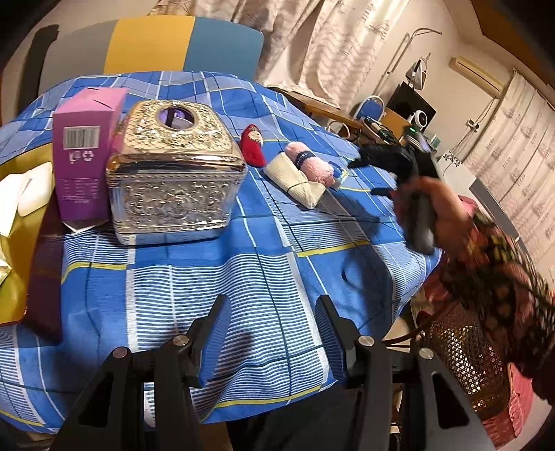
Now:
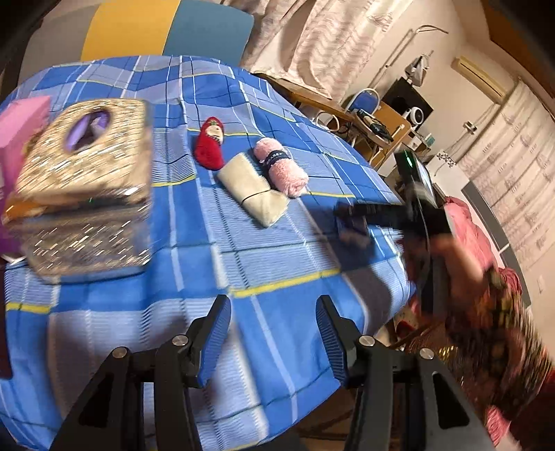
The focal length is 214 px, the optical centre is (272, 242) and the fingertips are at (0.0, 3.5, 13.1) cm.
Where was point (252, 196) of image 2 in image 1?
[296, 186]
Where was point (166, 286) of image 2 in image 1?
[243, 243]
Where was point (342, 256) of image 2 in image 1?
[369, 233]
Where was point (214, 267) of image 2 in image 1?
[279, 231]
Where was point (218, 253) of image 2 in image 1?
[279, 222]
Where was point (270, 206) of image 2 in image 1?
[311, 193]
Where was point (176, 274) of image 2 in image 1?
[250, 236]
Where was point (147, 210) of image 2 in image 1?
[242, 176]
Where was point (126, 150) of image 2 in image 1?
[220, 134]
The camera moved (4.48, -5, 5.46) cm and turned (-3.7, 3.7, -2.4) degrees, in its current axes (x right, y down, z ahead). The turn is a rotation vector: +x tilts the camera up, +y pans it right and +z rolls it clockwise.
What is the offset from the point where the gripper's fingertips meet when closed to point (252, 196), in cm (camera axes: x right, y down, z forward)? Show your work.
Match in image 1: (296, 186)
Lens distortion: small
With the camera's turn undone = (296, 186) rotated by (3.7, -3.7, 2.4) degrees = (285, 172)
Disparity in x = 285 − 252 = 33 px
Pixels from centre = 285 − 272 = 13 px
Depth = (focal length × move right − pixels from centre × move ahead) / disparity = (214 × 4.48 − 13 × 5.46) / 33 = (958.72 − 70.98) / 33 = 887.74 / 33 = 26.9 cm
Right of the camera = (x − centre x) × depth / focal length = (252 − 272) × 26.9 / 214 = -2.5 cm
Down from the camera = (y − centre y) × depth / focal length = (196 − 242) × 26.9 / 214 = -5.8 cm
From the fingertips = (right, down, depth) − fingertips = (-2.5, -5.8, 26.9) − (0.0, 3.5, 13.1) = (-2.5, -9.3, 13.8) cm
Would the fingertips close on that exact spot? no
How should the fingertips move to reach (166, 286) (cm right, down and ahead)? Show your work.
Match in image 1: (243, 243)
Lens distortion: too large to triangulate
Estimated depth ≈ 16.3 cm
Right of the camera ≈ -9.0 cm
Down from the camera ≈ 3.7 cm
From the fingertips = (right, down, depth) − fingertips = (-9.0, 3.7, 16.3) − (0.0, 3.5, 13.1) = (-9.0, 0.2, 3.2) cm
Would the fingertips close on that exact spot? no
